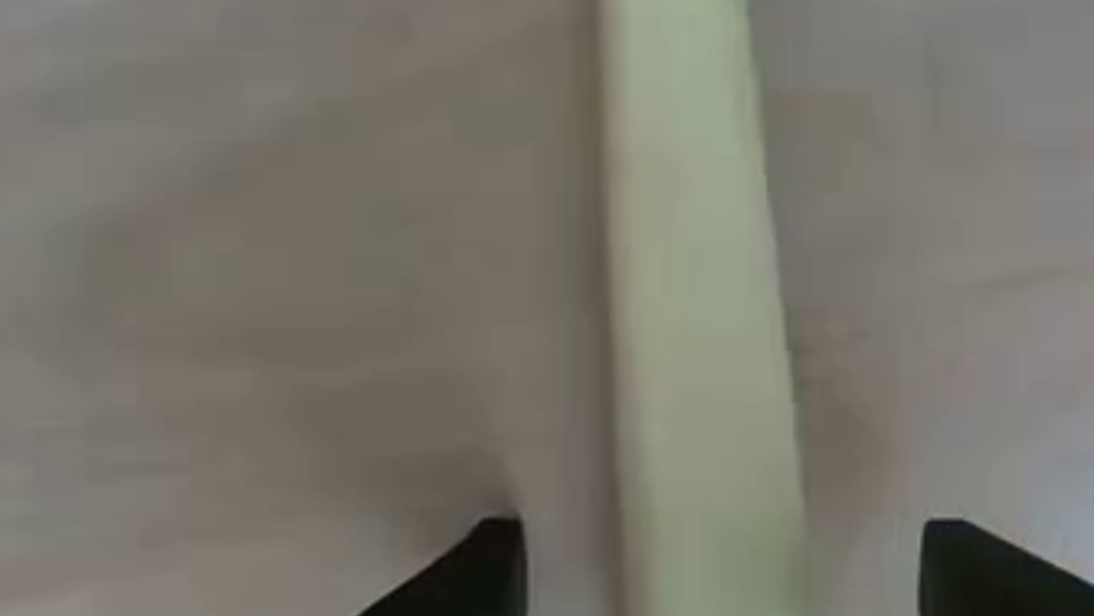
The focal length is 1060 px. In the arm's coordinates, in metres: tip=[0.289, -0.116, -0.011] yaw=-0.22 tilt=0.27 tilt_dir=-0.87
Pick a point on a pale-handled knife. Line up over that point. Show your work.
Pale-handled knife: pixel (705, 529)
Where the gripper would land: (715, 559)
Offset right in the picture ~ -0.003 m
Offset up in the picture ~ 0.007 m
Picture right, in the arm's axes = (cos(yaw), sin(yaw)) = (cos(-0.22), sin(-0.22)) = (0.976, -0.218)
Picture up, in the arm's axes = (-sin(yaw), cos(yaw)) = (0.218, 0.976)
Move = offset right * picture right + offset up * picture up = -0.003 * (0.976, -0.218) + 0.007 * (0.218, 0.976) = (-0.001, 0.007) m
New position = tip + move = (0.289, -0.116) + (-0.001, 0.007) = (0.288, -0.109) m
Distance to move = sqrt((-0.001)**2 + 0.007**2) = 0.007 m
Lined up to begin with (within 0.02 m)? 0.007 < 0.02, so yes
